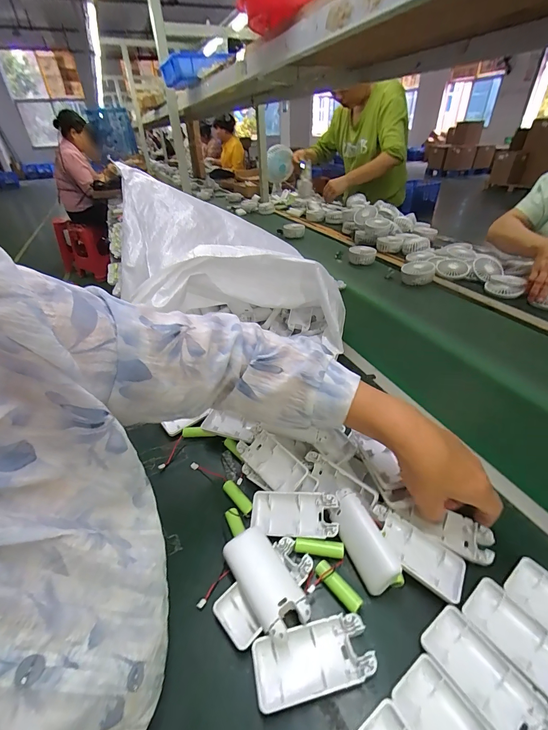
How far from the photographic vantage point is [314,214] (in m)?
1.515

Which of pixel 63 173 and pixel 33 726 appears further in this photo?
pixel 63 173

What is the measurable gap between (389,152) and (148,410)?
151.2 cm

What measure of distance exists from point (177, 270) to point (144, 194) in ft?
0.960

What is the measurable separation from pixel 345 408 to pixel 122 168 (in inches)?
27.27

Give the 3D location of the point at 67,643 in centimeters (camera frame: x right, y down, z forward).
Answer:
(-11.9, 16.1, 18.7)

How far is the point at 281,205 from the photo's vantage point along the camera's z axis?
5.419 ft

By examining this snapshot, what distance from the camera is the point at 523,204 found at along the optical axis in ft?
3.283

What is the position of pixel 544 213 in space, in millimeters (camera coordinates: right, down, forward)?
(810, -454, 974)

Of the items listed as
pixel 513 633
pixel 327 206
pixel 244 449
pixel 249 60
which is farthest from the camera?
pixel 327 206

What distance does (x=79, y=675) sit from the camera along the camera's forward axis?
18.8 centimetres

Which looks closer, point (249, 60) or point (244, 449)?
point (244, 449)

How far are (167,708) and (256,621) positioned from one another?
0.287 ft

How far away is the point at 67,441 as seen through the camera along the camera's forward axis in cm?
22.5

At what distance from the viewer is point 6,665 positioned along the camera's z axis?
167 millimetres

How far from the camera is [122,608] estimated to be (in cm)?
22.8

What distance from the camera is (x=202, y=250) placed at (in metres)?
0.512

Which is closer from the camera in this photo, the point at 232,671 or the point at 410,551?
the point at 232,671

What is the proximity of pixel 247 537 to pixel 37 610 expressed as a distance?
191mm

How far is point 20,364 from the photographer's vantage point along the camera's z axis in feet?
0.603

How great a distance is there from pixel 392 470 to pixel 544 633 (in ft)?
0.570

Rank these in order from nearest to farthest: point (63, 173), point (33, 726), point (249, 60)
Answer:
point (33, 726) → point (249, 60) → point (63, 173)

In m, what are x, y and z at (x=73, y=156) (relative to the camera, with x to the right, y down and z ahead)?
(-1.251, -1.307, 2.029)
